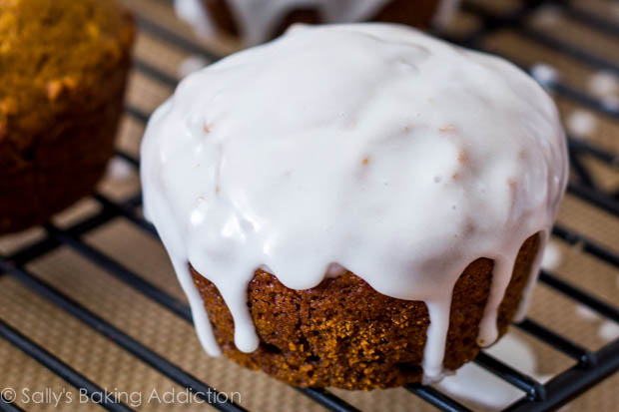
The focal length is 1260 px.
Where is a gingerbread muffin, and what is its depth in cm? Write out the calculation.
Location: (353, 203)
Opposite edges: (147, 214), (563, 191)
Apparent size = √((563 - 147)² + (214 - 191)²) = 417 px
Physical size ≈ 7.2 cm
Distance = focal length × physical size / apparent size = 1260 × 7.2 / 417 = 21.8 cm
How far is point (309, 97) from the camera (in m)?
0.218
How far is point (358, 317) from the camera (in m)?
0.215
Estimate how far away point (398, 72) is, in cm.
22.4
